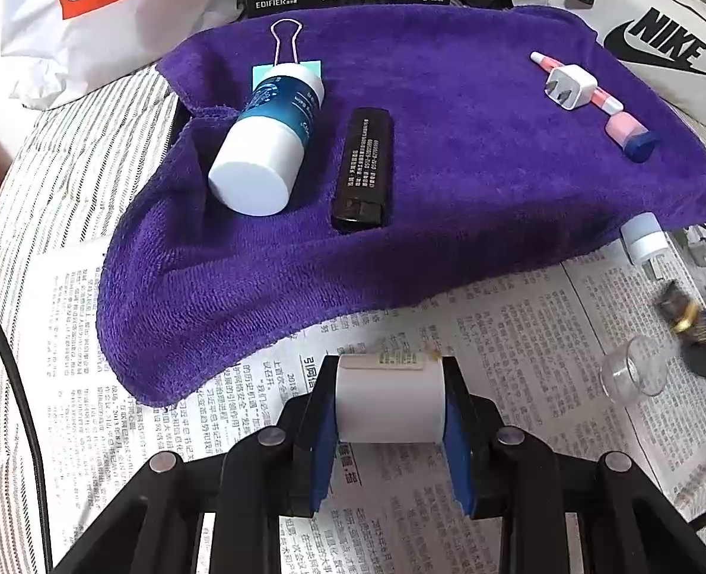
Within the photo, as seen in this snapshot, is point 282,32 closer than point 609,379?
No

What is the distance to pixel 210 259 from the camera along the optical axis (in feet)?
0.388

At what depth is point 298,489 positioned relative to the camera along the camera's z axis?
0.069m

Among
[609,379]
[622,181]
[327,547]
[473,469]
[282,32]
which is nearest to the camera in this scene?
[473,469]

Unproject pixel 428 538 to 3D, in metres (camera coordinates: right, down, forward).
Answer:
(0.023, 0.084, 0.099)

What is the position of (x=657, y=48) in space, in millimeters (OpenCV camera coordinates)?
(292, -235, 202)

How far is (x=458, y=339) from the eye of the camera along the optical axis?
0.135 meters

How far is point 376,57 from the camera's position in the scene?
22.1cm

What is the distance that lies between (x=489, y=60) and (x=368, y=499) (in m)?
0.294

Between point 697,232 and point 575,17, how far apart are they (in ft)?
0.733

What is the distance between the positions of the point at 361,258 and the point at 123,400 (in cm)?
11.0

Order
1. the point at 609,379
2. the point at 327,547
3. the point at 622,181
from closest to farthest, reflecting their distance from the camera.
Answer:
the point at 327,547
the point at 609,379
the point at 622,181

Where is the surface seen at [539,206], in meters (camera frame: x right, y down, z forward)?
(0.068, -0.029, 0.118)

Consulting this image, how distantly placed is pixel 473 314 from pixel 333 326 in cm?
5.5

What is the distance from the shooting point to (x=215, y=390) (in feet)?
0.410

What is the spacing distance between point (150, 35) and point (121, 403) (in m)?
0.275

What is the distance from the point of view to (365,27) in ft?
0.702

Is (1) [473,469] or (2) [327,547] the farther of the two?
(2) [327,547]

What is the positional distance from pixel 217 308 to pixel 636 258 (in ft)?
0.608

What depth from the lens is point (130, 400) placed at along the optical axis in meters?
0.120

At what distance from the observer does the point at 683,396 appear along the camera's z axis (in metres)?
0.113

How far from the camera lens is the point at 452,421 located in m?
0.090

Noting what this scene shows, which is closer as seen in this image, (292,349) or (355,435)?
(355,435)
